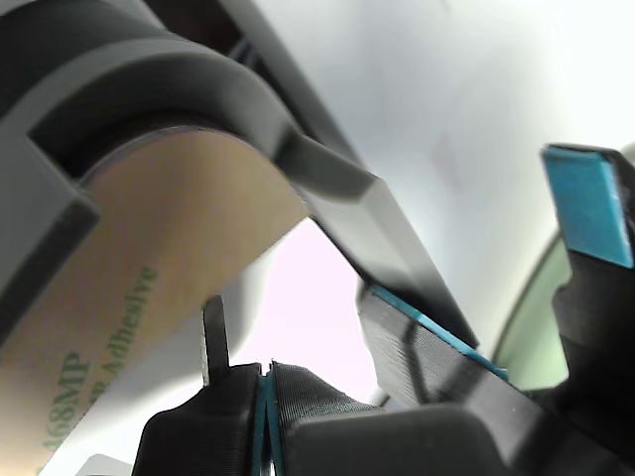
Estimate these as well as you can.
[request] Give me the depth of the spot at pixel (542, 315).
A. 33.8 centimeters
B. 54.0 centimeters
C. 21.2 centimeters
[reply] B.
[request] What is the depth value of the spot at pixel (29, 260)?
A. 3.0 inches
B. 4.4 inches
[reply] A.
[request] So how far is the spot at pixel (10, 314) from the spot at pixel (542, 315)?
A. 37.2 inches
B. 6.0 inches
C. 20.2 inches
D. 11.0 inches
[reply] C.
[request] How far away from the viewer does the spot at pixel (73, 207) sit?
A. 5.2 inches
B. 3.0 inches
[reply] B.
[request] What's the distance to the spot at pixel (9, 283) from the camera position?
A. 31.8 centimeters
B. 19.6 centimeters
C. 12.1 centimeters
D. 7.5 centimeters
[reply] D.
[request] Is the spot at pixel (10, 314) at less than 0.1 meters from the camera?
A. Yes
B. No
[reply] A.
